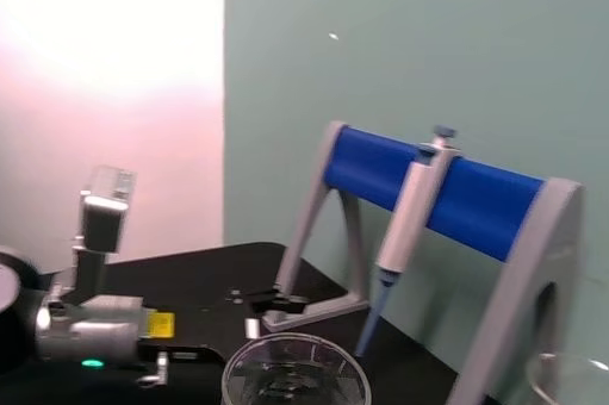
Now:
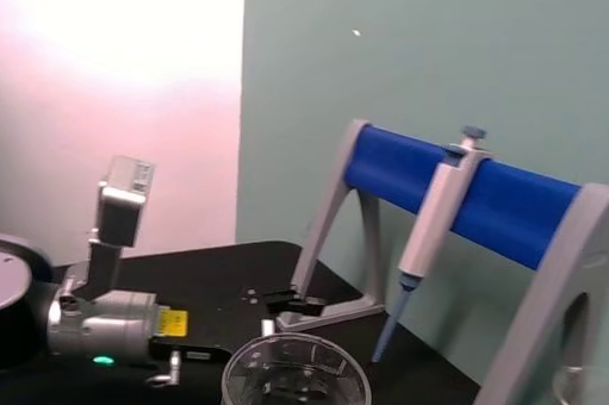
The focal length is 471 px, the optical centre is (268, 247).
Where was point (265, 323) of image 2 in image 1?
[249, 322]
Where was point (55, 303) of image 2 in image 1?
[43, 309]
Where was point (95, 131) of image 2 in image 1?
[79, 138]
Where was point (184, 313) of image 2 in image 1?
[170, 315]
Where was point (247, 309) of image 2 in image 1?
[232, 309]
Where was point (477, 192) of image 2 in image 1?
[449, 189]
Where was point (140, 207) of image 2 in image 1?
[122, 214]
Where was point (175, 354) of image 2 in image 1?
[162, 355]
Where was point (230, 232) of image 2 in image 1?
[217, 235]
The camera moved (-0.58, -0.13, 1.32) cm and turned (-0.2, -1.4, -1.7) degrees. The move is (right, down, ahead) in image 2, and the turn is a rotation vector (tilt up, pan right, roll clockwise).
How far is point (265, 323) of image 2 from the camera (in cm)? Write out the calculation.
In image 1: (249, 322)
Lens distortion: small
With the camera's turn undone = (249, 322) rotated by (0.2, 1.4, 1.7) degrees = (258, 320)
Parallax in x = 258 - 265 = -7 px, too small to triangulate
Depth ≈ 39.3 cm
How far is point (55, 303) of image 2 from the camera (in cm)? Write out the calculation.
In image 1: (43, 309)
Lens distortion: small
With the camera's turn undone = (43, 309) rotated by (0.2, 1.4, 1.7) degrees = (55, 300)
Parallax in y = 300 - 303 = -3 px, too small to triangulate
Depth ≈ 35.3 cm
